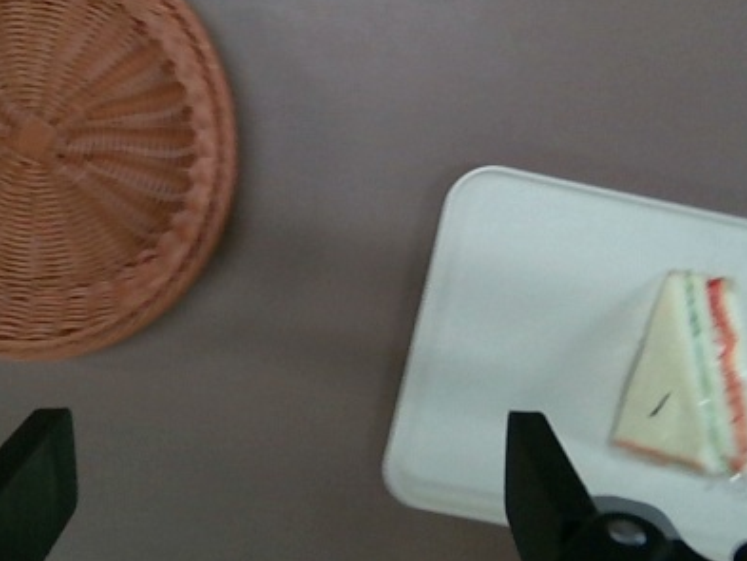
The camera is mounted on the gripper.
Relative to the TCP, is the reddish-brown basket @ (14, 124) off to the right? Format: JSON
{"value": false}
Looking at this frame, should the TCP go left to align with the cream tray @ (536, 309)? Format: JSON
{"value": false}
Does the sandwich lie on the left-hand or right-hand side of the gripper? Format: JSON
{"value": "right"}
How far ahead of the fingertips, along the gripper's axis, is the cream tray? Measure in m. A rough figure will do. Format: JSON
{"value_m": 0.37}
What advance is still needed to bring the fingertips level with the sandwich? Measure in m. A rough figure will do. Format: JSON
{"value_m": 0.31}
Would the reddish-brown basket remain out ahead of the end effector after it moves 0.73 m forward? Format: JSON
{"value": false}
